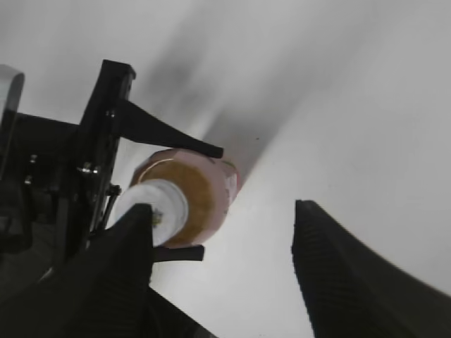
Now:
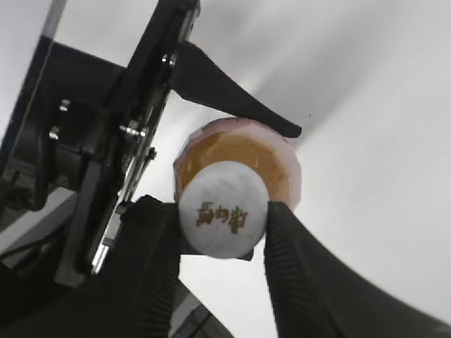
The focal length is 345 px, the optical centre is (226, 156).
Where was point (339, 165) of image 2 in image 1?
[290, 179]
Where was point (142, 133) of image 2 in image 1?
[95, 170]
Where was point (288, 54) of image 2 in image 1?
[230, 94]
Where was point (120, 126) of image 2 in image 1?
[76, 168]
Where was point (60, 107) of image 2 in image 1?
[30, 160]
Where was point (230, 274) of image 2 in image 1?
[214, 294]
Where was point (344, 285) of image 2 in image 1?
on the gripper
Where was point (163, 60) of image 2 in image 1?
[107, 114]
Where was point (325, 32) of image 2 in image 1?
[256, 72]
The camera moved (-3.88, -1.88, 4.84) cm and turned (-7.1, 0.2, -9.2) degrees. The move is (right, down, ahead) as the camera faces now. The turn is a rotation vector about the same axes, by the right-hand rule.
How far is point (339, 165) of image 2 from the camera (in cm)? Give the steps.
Match in image 1: (290, 179)
Lens distortion: small
Without the rotation = (290, 179) rotated by (7.1, -0.2, 9.2) degrees = (288, 146)
Parallax in x = 288 - 339 = -51 px
Pixels from centre = 288 - 226 = 62 px
Depth = (focal length * move right - pixels from centre * move ahead) / parallax = (345 * (-3.88) - 62 * 4.84) / (-51) = (-1338.6 - 300.08) / (-51) = -1638.68 / (-51) = 32.1 cm
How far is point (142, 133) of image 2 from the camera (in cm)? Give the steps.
Match in image 1: (95, 170)
Lens distortion: small
Without the rotation = (95, 170) rotated by (7.1, -0.2, 9.2) degrees = (96, 106)
Parallax in x = 96 - 142 = -46 px
Pixels from centre = 96 - 226 = -130 px
Depth = (focal length * move right - pixels from centre * move ahead) / parallax = (345 * (-3.88) - (-130) * 4.84) / (-46) = (-1338.6 - (-629.2)) / (-46) = -709.4 / (-46) = 15.4 cm
